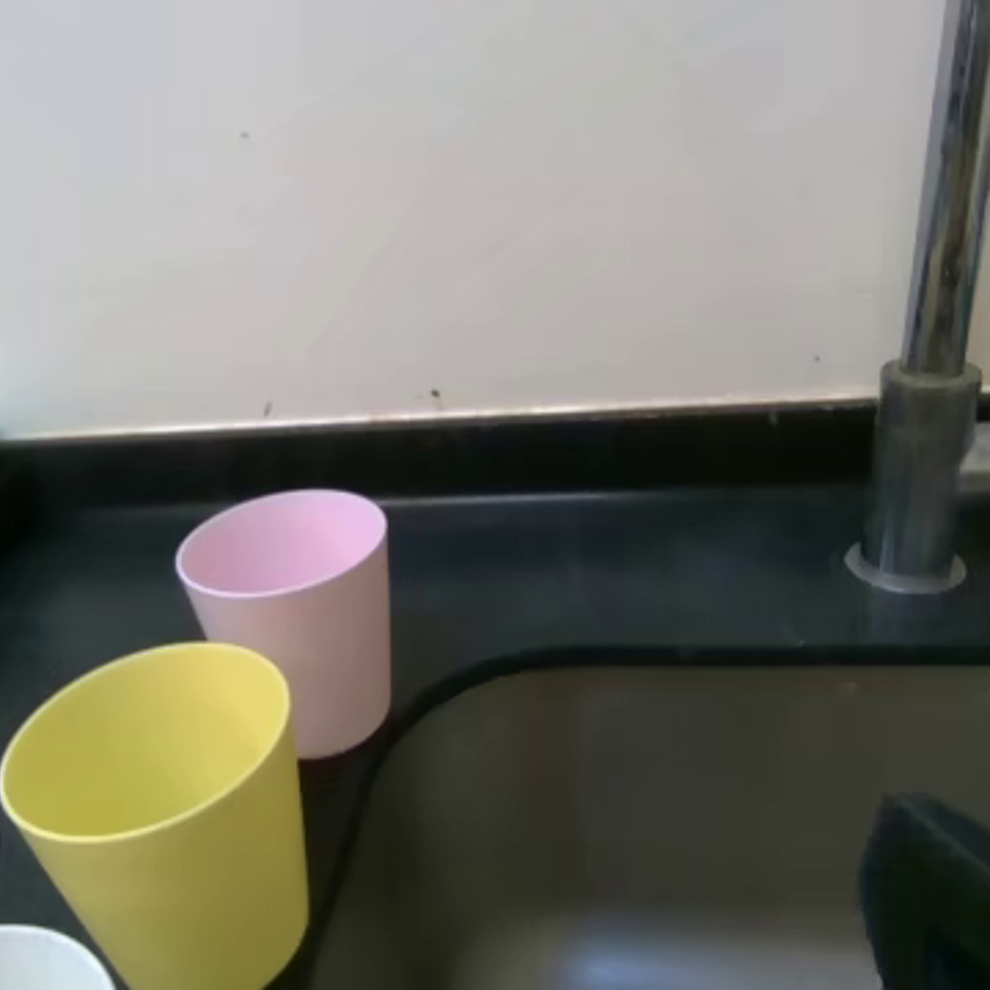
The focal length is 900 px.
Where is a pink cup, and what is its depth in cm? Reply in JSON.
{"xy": [281, 562], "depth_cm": 36.1}
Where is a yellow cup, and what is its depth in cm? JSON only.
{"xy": [147, 774], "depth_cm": 26.9}
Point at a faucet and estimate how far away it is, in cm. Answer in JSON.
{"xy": [941, 457], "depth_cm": 36.7}
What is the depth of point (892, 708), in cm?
33.3
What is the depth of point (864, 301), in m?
0.460
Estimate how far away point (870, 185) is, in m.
0.437
